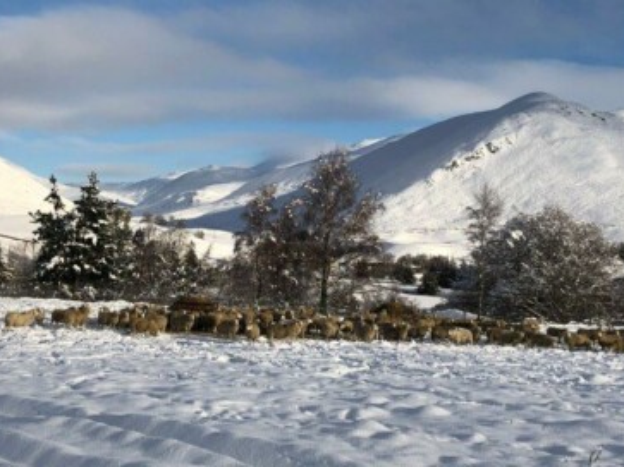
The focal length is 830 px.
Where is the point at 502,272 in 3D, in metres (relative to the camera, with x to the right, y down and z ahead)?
(10.47, 2.14, 47.40)

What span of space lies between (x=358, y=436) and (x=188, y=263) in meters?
65.7

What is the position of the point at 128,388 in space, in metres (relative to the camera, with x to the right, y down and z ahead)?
(-2.48, 2.11, 11.09)

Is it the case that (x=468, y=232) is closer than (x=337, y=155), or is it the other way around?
(x=337, y=155)

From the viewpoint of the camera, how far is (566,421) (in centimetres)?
949

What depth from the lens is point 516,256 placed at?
4712 centimetres

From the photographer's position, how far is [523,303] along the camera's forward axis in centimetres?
4387

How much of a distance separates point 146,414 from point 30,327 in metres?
13.2

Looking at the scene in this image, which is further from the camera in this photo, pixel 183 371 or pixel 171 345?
pixel 171 345

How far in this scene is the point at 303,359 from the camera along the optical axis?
15508mm

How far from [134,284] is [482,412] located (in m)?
55.7

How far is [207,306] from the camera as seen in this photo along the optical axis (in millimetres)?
26391

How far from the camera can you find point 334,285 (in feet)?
127

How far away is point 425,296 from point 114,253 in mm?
31781

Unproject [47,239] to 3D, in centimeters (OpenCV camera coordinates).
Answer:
(-1522, 35, 4676)

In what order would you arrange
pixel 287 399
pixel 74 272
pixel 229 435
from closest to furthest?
pixel 229 435 < pixel 287 399 < pixel 74 272

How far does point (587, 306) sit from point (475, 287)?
7265 mm

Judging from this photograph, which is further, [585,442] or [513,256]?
[513,256]

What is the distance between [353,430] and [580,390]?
4866mm

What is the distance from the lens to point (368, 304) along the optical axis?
139ft

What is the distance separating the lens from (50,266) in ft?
147

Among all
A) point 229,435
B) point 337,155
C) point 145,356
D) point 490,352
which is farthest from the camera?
point 337,155

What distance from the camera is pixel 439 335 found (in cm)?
2164
